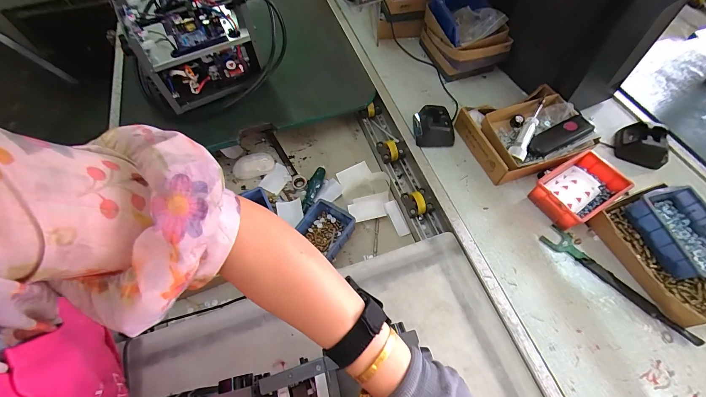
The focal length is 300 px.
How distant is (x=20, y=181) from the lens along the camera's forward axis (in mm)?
153

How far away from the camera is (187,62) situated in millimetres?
599

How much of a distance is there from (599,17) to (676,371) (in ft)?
1.869

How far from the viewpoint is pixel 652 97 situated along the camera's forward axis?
70.0 centimetres

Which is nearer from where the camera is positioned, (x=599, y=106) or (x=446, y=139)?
(x=446, y=139)

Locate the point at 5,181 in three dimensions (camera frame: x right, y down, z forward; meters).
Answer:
(-0.172, -0.008, 0.149)

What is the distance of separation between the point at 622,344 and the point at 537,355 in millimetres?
132

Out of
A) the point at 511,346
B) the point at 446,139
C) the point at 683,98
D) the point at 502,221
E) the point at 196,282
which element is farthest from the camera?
the point at 683,98

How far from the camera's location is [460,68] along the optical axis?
70.3 cm

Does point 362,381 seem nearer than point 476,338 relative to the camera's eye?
Yes

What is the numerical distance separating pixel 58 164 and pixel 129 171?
0.116 feet

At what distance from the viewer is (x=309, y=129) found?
2.487 feet

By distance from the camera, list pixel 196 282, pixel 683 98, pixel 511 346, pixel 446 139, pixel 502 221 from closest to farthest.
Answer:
pixel 196 282, pixel 511 346, pixel 502 221, pixel 446 139, pixel 683 98

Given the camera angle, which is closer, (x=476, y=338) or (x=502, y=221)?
(x=476, y=338)

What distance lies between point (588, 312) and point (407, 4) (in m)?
0.743

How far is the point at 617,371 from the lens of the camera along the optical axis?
0.433 m

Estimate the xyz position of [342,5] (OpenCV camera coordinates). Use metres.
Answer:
(-0.031, -0.554, 0.863)

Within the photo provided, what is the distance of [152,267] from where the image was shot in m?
0.177

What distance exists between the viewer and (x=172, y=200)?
179 mm

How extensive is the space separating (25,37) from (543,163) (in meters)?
1.936

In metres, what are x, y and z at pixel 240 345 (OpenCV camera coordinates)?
(-0.178, 0.232, 0.475)

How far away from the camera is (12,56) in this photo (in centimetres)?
128.4

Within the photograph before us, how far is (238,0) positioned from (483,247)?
2.159ft
